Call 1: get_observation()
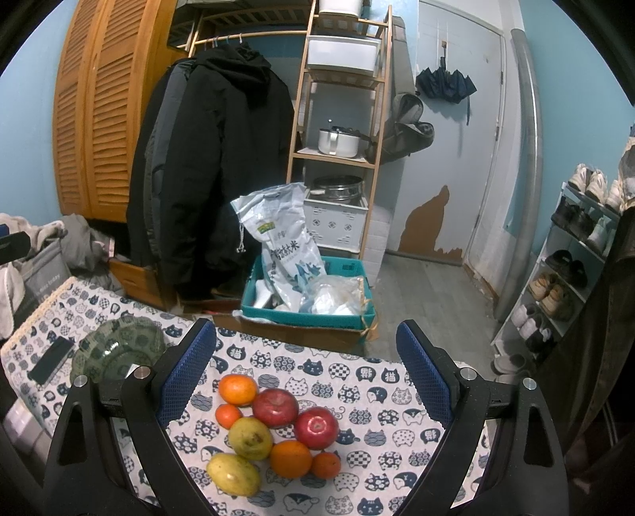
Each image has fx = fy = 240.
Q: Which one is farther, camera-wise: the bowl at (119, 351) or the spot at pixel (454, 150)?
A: the spot at pixel (454, 150)
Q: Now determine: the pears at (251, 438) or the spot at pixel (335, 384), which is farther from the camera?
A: the spot at pixel (335, 384)
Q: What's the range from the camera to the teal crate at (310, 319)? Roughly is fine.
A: 606 mm
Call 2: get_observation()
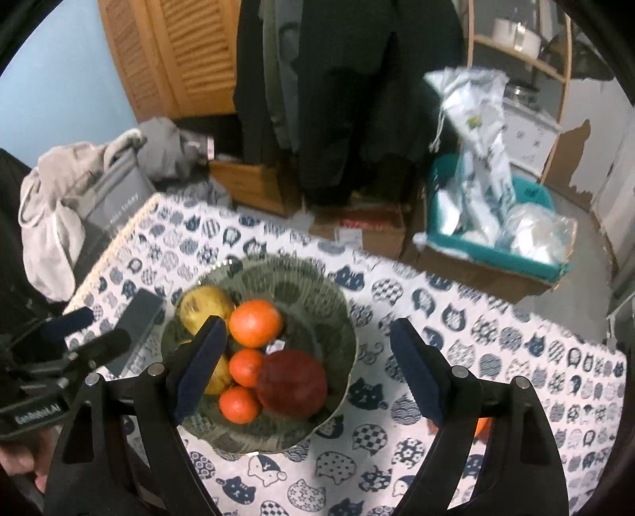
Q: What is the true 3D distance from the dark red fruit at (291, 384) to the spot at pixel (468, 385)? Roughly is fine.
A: 169 mm
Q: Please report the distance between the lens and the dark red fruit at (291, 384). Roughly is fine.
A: 200 mm
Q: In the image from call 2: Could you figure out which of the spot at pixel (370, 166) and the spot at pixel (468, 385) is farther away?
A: the spot at pixel (370, 166)
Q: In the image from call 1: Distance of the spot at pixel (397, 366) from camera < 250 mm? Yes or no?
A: no
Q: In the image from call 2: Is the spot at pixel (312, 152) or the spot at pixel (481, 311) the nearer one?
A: the spot at pixel (481, 311)
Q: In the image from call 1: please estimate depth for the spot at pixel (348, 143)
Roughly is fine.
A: 767 mm
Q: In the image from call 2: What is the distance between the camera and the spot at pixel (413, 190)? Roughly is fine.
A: 639 mm
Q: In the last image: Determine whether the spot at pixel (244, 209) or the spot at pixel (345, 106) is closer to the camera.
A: the spot at pixel (345, 106)
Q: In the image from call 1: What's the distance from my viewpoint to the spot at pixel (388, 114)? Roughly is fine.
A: 740 mm
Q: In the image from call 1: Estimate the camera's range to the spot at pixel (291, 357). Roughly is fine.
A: 447 mm
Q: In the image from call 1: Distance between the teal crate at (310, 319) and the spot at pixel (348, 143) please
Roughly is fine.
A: 583 mm
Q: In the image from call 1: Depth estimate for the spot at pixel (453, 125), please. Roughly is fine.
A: 1236 mm
